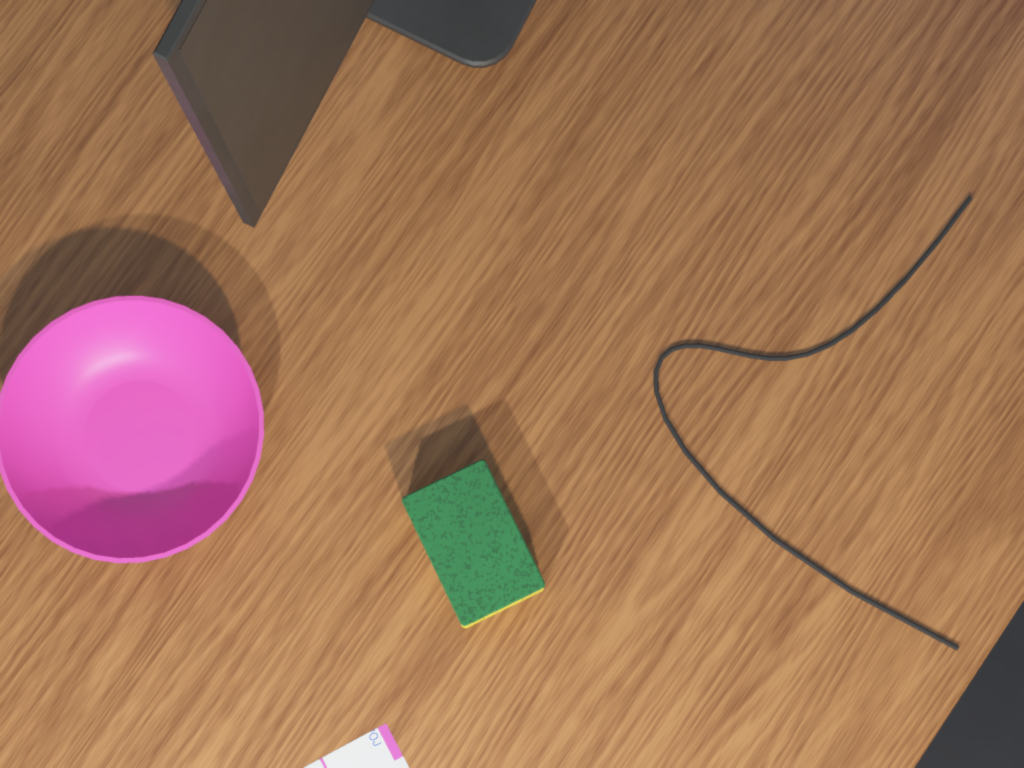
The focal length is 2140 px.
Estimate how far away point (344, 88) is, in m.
1.46
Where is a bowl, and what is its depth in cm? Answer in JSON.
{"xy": [129, 429], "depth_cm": 141.7}
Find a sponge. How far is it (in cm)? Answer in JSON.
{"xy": [473, 543], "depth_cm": 137.3}
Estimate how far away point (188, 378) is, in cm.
142.0
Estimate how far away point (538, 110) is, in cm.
145.5
